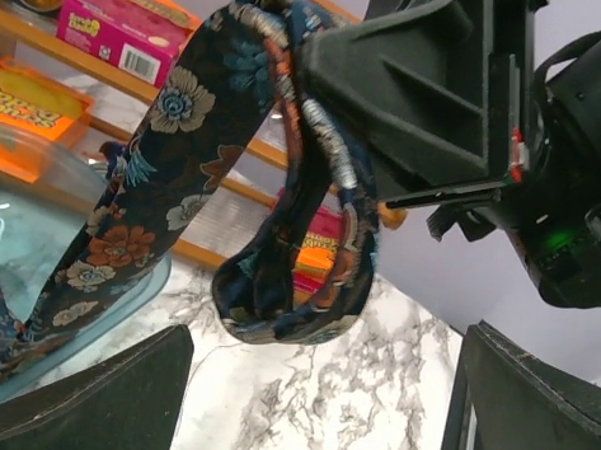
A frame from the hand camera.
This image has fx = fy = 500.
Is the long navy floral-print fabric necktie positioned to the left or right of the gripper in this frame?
left
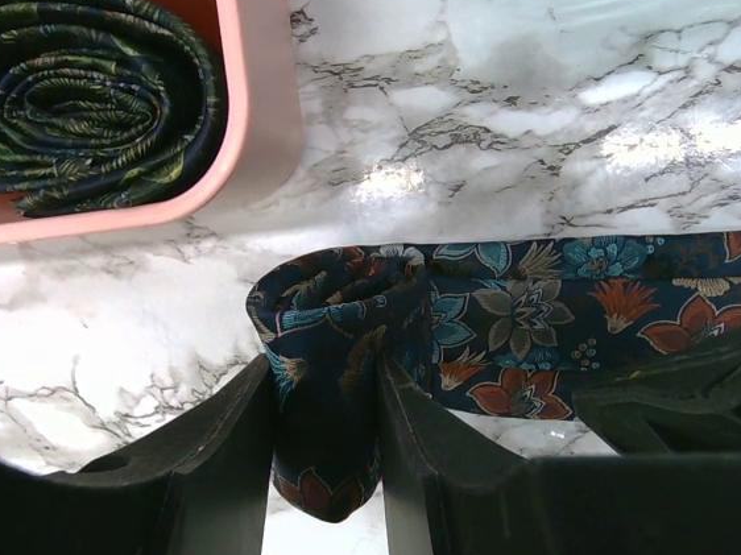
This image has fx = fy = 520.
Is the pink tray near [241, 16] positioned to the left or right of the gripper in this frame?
left
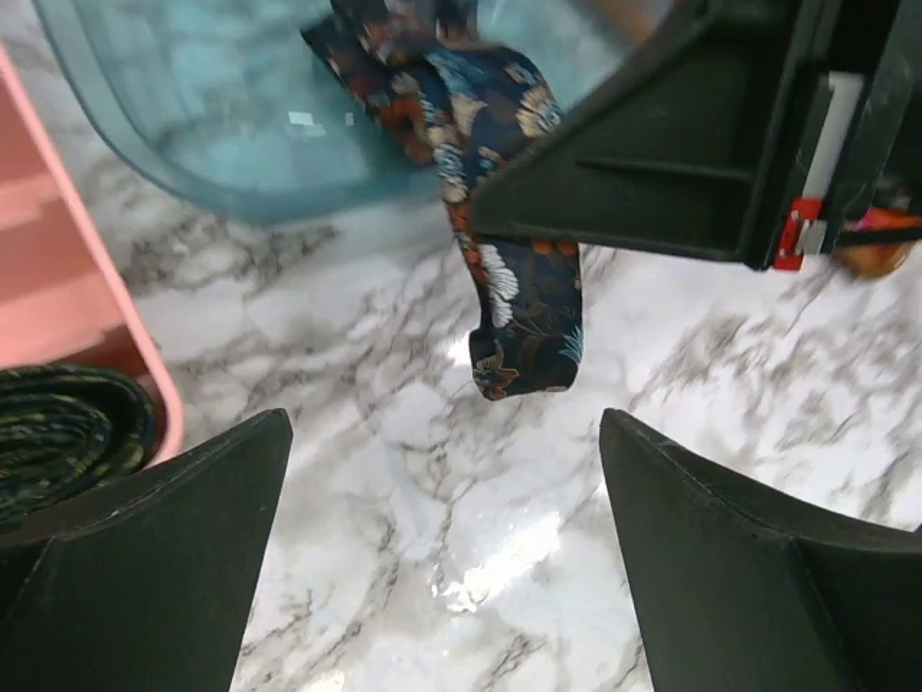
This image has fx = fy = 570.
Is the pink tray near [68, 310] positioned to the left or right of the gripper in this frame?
left
